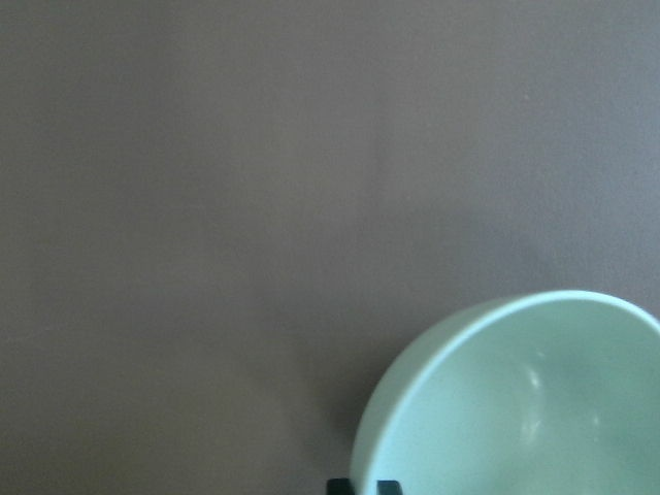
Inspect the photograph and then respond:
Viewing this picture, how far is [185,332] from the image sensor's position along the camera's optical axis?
0.204 m

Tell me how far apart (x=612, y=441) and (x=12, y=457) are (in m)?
0.247

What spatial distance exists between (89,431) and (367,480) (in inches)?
4.87

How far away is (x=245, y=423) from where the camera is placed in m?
0.207

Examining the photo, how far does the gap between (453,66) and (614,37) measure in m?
0.072

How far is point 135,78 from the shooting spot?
0.647 ft

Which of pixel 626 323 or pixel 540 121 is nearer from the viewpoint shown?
pixel 626 323

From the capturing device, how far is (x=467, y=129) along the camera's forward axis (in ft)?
0.675

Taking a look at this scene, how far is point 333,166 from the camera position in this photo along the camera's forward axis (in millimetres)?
204

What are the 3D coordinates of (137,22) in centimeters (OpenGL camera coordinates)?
(-7.9, 9.3, -19.6)

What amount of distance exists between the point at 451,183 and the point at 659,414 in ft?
0.386

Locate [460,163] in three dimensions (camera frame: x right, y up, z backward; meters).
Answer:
(0.056, 0.037, -0.206)

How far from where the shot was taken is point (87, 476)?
0.204 metres

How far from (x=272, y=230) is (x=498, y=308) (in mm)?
96

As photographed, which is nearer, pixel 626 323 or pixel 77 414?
pixel 626 323

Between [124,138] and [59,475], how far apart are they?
14.6cm

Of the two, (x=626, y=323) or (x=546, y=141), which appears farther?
(x=546, y=141)

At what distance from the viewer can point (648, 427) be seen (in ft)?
0.591

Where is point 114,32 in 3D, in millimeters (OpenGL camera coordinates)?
(-88, 89, -196)

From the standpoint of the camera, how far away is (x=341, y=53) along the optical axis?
7.92 inches

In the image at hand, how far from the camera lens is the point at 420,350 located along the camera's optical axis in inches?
7.60
